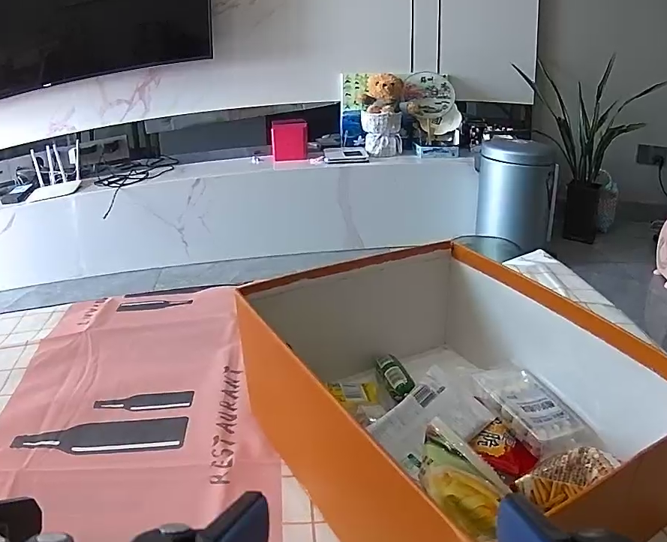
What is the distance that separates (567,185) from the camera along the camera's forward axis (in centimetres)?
207.6

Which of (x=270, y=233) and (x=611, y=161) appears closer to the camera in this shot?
(x=270, y=233)

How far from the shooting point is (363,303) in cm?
50.4

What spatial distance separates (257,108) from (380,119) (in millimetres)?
457

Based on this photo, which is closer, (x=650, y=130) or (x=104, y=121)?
(x=104, y=121)

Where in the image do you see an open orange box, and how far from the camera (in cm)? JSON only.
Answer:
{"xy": [364, 465], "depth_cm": 27.5}

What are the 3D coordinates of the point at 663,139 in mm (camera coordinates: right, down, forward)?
(1444, -653, 2176)

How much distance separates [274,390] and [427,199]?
5.325 ft

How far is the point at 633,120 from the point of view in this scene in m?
2.13

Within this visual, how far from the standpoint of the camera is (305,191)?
1893mm

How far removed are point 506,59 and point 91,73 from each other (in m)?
1.52

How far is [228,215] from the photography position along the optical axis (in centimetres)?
189.4

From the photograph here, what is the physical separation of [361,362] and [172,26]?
1.66 meters

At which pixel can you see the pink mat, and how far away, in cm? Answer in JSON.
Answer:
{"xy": [124, 435], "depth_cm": 45.9}

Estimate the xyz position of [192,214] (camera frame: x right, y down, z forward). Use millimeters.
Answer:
(-477, -201, 1874)

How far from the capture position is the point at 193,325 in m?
0.63

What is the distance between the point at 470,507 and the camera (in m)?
0.28

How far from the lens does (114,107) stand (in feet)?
6.36
